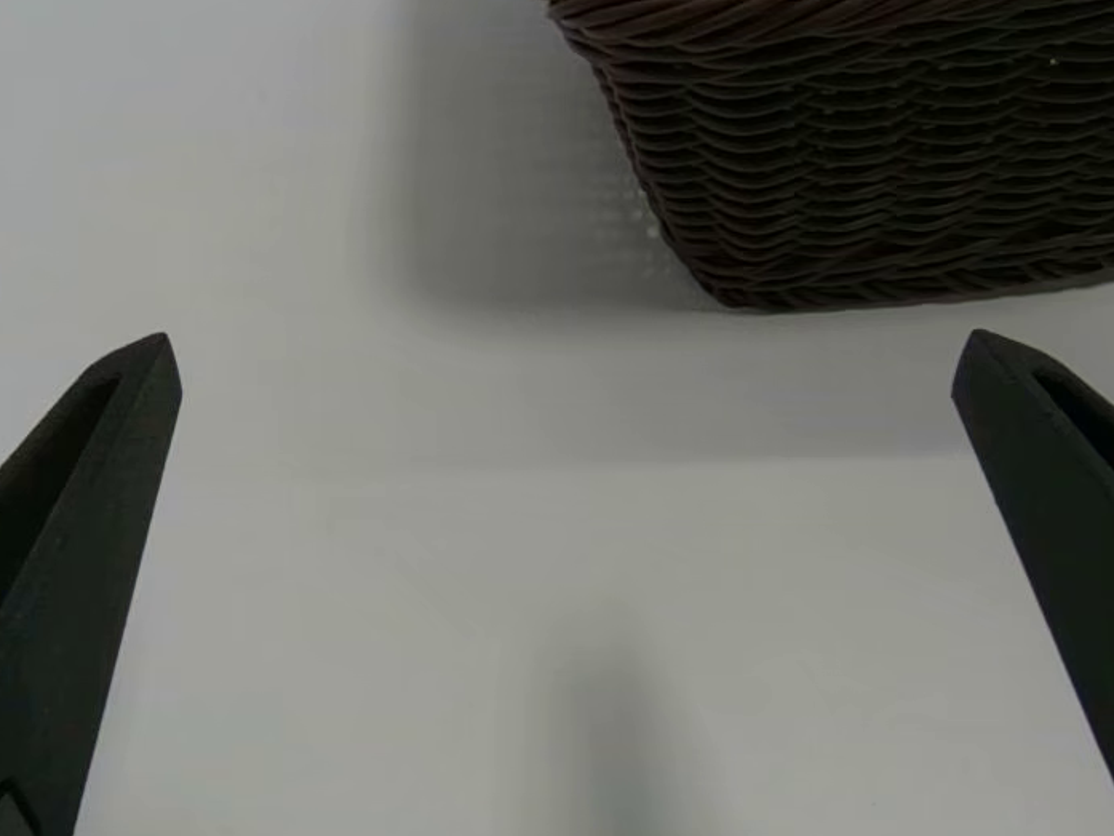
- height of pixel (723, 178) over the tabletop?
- About 5.1 cm.
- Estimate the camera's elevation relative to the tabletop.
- About 18.0 cm.
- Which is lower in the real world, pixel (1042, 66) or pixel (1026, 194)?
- Pixel (1026, 194).
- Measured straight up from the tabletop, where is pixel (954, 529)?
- About 0.0 cm.
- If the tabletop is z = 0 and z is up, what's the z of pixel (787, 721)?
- About 0.0 cm.
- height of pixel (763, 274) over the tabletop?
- About 1.6 cm.
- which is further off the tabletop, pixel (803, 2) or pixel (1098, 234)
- Pixel (803, 2).
